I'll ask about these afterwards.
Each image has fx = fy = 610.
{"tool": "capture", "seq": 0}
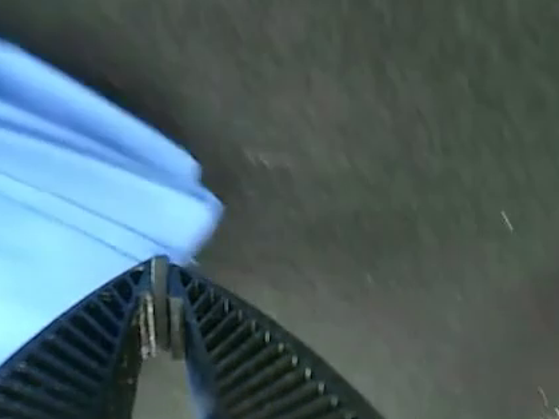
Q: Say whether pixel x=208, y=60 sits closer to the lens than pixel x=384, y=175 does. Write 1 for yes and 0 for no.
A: 1
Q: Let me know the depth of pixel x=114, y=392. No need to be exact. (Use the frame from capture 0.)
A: around 10 cm
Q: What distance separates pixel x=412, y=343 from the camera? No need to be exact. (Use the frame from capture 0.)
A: around 18 cm
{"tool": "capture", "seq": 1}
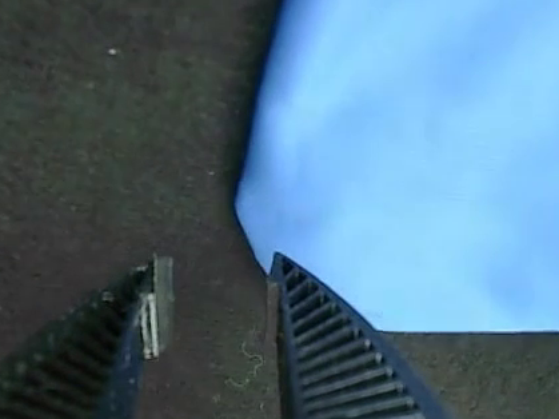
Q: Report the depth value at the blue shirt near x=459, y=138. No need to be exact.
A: around 16 cm
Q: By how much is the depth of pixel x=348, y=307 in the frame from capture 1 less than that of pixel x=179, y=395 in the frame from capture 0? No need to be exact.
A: 7 cm
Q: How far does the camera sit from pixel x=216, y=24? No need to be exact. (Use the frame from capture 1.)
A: around 13 cm
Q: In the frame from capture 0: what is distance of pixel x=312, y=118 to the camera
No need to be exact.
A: around 13 cm
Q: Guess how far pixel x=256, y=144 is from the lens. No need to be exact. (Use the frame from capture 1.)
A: around 15 cm
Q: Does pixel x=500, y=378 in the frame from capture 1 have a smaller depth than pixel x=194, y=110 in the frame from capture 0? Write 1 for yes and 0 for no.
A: 0
